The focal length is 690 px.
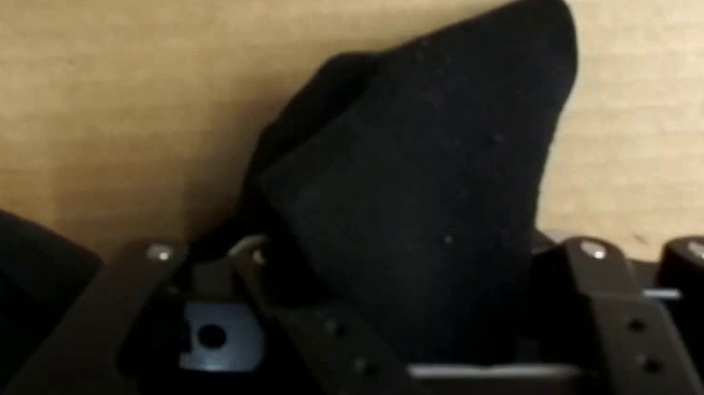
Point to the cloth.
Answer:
[427, 162]

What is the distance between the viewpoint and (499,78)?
0.142 meters

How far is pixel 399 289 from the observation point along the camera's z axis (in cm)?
12.9

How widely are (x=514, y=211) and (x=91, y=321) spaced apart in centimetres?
8.6

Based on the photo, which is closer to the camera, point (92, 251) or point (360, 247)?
point (360, 247)

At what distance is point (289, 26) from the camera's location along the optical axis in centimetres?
15.9

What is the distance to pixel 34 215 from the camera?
0.161m

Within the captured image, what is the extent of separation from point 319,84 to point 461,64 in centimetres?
2.9

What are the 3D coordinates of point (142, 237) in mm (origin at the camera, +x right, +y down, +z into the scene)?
(-51, 10, 166)

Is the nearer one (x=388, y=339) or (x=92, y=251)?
(x=388, y=339)

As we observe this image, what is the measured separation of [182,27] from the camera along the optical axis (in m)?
0.156

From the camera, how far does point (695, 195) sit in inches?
7.24

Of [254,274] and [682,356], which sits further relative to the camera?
[254,274]

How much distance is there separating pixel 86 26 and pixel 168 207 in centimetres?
4.7

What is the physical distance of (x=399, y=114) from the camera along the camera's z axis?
13.3 cm

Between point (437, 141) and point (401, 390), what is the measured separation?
0.202 ft

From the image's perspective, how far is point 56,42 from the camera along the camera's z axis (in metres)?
0.153

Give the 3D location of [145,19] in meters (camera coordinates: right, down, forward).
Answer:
(-0.048, -0.041, 0.154)
